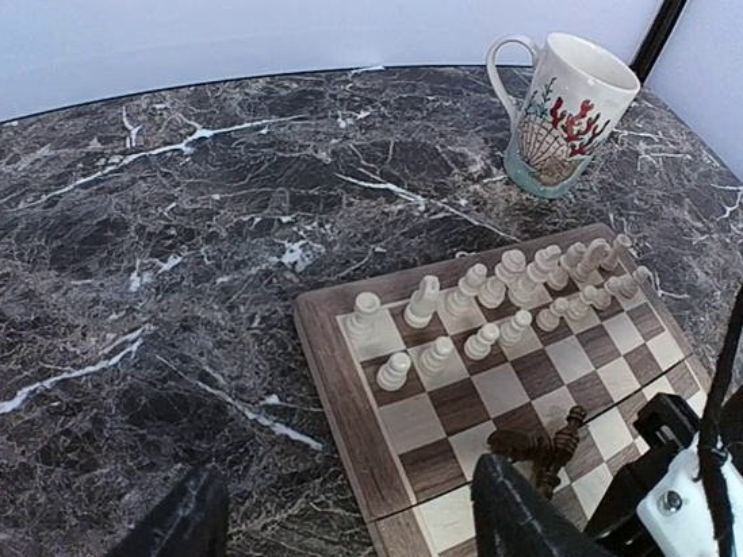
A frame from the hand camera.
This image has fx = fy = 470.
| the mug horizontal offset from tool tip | right 19.0 centimeters |
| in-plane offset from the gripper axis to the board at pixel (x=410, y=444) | right 3.5 centimeters; down 10.9 centimeters |
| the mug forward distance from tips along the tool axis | 28.1 centimeters |
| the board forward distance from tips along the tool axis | 10.7 centimeters |
